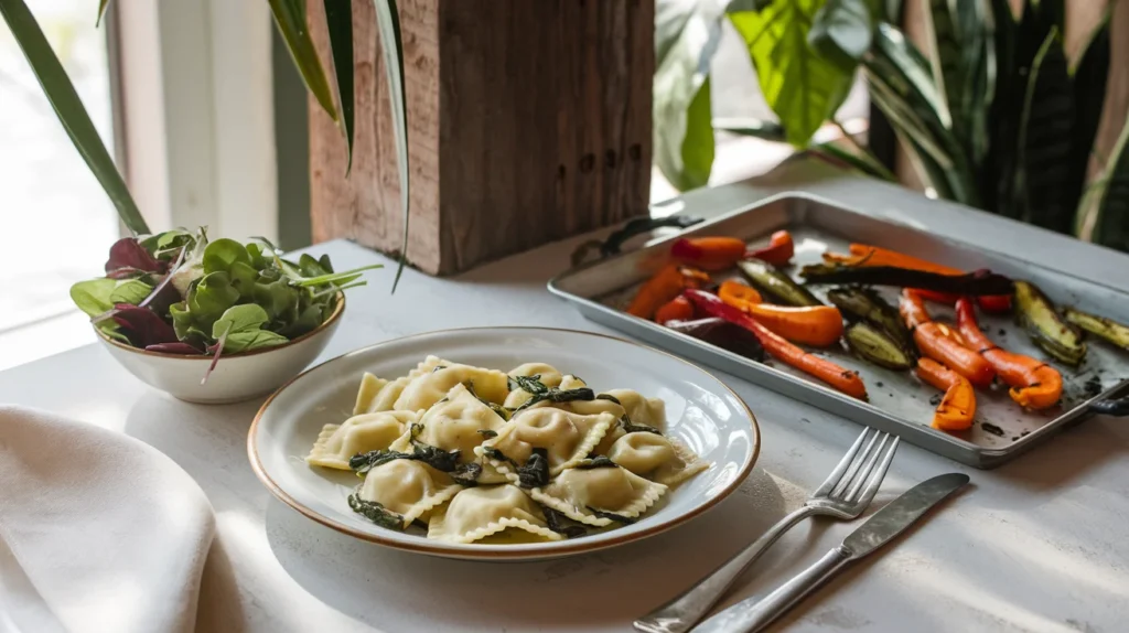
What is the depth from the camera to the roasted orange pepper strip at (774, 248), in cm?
141.0
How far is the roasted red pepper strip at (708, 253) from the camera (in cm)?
139.2
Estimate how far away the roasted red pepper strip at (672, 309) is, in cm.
124.7
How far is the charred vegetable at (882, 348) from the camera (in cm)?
117.9
